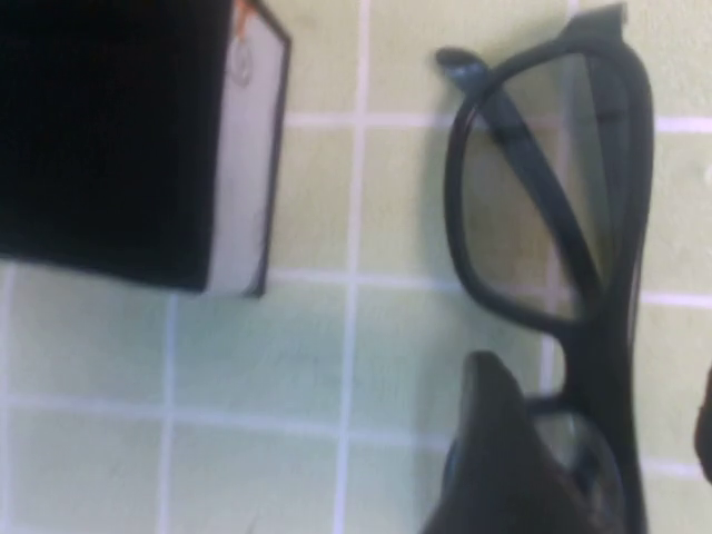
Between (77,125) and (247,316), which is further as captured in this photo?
(247,316)

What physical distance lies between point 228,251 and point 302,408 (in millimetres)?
48

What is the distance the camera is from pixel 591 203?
160mm

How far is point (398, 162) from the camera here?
168 mm

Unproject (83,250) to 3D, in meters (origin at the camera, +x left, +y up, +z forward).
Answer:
(0.061, 0.007, 0.153)

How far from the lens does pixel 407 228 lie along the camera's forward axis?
16.8 centimetres

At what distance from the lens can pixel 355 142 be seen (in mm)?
170

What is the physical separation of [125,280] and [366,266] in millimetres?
58

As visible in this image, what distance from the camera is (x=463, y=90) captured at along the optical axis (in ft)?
0.54

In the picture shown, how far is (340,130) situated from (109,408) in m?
0.10

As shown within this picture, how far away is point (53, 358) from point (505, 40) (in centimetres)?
14.5

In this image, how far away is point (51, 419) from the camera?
19.1 cm

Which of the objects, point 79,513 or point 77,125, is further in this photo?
point 79,513

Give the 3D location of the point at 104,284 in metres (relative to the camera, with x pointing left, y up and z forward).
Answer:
(0.069, -0.001, 0.186)

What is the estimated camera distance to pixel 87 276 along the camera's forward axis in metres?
0.19

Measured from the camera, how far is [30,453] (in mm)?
193

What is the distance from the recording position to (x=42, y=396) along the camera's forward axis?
19.1 centimetres

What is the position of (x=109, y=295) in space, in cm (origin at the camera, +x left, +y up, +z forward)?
(6.7, -0.4, 18.6)

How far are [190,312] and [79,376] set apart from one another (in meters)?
0.04

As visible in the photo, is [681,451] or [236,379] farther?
[236,379]

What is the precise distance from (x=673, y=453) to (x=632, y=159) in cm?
6.9
